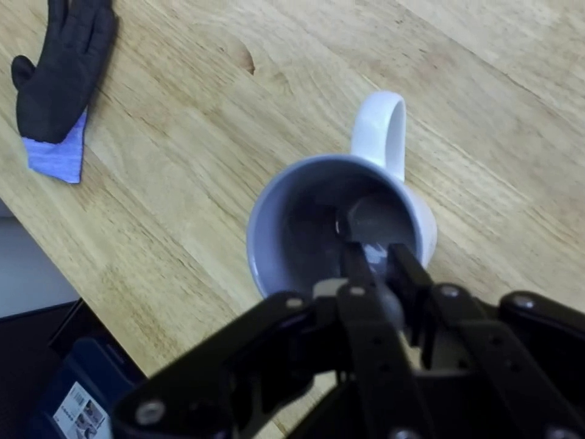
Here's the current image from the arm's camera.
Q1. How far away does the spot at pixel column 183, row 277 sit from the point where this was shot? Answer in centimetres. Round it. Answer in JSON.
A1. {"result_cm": 39}

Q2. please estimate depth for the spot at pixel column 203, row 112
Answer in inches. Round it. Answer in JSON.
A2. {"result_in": 15}

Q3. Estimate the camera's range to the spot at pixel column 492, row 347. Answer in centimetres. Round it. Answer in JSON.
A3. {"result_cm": 9}

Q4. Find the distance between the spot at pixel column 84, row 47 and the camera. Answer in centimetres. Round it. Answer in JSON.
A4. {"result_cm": 41}

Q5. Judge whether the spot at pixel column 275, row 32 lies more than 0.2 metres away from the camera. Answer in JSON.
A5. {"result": true}

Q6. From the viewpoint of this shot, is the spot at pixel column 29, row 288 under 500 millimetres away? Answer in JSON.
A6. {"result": false}

